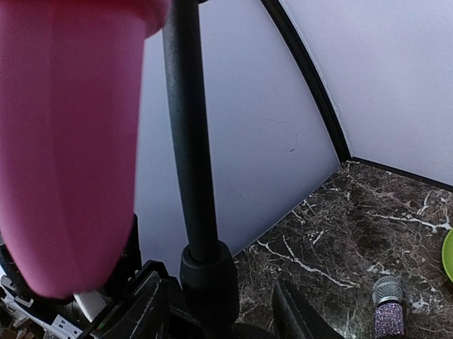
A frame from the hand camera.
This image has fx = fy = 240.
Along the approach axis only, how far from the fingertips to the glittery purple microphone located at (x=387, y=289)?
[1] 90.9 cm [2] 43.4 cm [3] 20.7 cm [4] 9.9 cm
4
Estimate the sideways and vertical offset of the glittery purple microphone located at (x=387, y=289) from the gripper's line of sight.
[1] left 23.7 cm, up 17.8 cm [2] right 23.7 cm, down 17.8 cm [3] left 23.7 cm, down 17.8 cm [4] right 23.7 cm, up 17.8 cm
2
